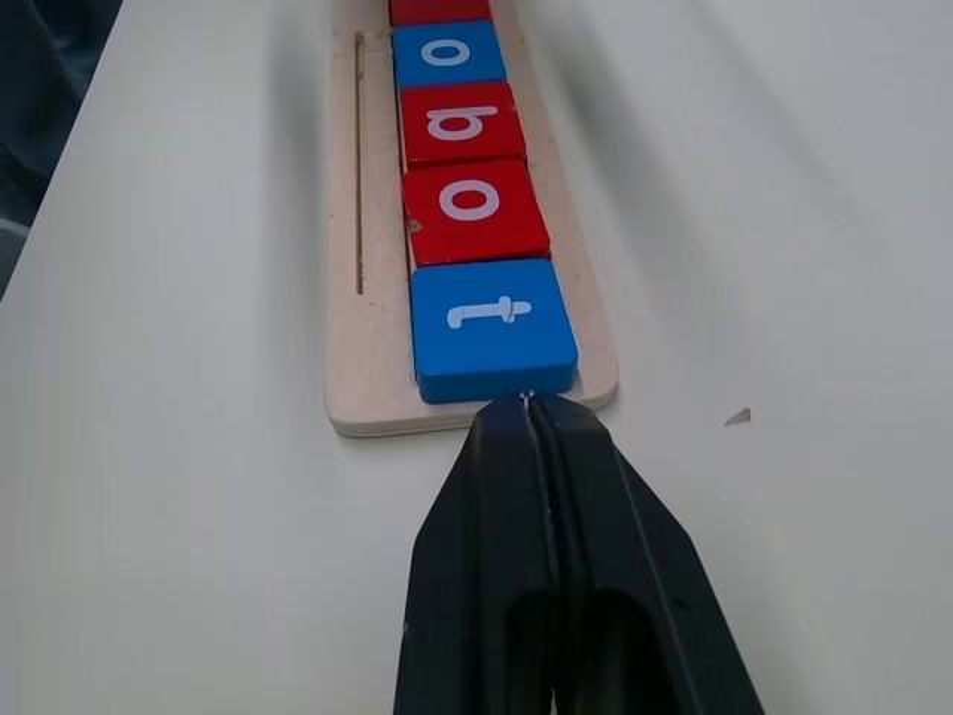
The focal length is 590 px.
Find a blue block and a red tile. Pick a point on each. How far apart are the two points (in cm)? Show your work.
Blue block: pixel (492, 321), depth ≈ 12.2 cm
Red tile: pixel (471, 212), depth ≈ 13.8 cm
Gap across the image ≈ 2.7 cm
Depth gap = 13.8 − 12.2 = 1.6 cm
Total distance = √(gap across the image² + depth gap²) = √(2.7² + 1.6²) = 3.1 cm
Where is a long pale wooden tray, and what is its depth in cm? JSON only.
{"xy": [373, 398], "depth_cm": 12.4}
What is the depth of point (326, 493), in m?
0.12
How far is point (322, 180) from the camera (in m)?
0.17
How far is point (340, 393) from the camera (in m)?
0.12
